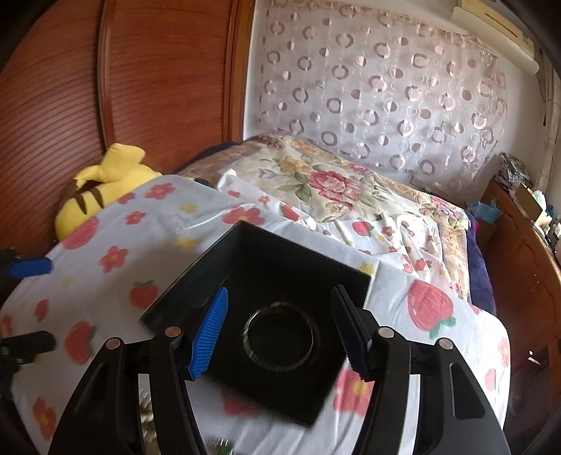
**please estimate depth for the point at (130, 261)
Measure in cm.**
21.4

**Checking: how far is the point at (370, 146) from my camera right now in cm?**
165.8

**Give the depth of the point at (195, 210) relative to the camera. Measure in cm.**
29.4

